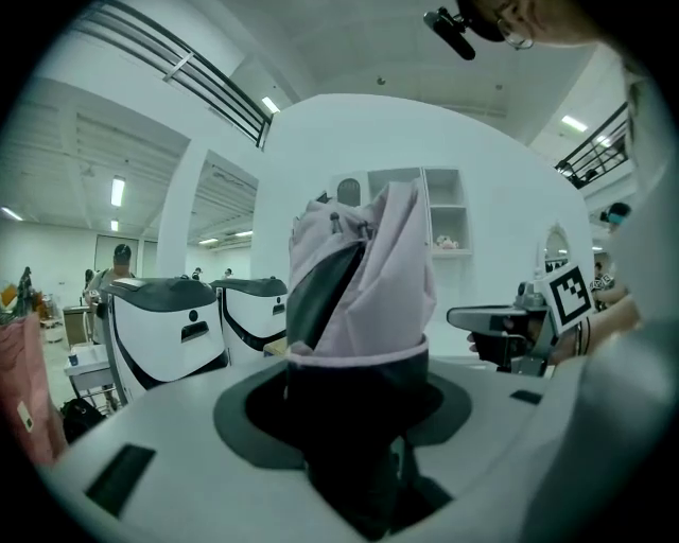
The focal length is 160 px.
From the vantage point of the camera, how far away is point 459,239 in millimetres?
965

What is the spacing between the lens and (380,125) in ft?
4.043

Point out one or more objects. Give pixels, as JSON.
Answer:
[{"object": "pale pink canopy", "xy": [366, 277]}]

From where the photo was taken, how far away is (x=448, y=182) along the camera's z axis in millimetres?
1022

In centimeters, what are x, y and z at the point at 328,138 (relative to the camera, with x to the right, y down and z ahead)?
(-12.9, -147.2, 146.0)

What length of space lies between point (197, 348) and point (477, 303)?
5.451 feet

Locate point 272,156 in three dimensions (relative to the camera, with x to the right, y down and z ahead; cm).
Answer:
(-90.3, -153.9, 176.5)

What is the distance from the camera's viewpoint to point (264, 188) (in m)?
1.761

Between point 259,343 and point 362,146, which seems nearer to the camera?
point 259,343

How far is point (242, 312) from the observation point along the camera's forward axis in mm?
963

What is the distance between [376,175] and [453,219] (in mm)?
664

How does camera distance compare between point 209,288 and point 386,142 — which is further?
point 386,142

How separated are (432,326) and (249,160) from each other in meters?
2.561

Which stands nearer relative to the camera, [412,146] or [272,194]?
[412,146]

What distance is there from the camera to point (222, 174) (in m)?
1.773

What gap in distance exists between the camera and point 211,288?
2.384ft

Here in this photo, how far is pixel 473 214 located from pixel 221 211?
413.6cm

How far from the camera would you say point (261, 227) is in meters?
1.738
